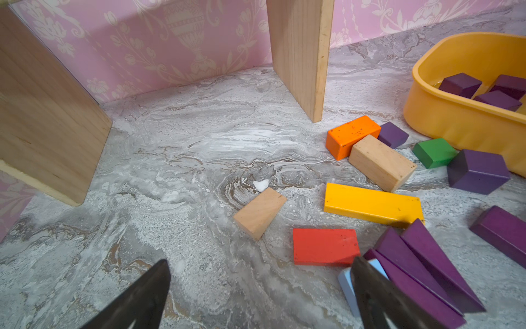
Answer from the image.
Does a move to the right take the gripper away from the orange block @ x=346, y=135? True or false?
false

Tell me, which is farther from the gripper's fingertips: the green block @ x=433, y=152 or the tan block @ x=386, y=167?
the green block

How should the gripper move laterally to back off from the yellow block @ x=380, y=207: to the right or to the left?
left

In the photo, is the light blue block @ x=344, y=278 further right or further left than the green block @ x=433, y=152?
left

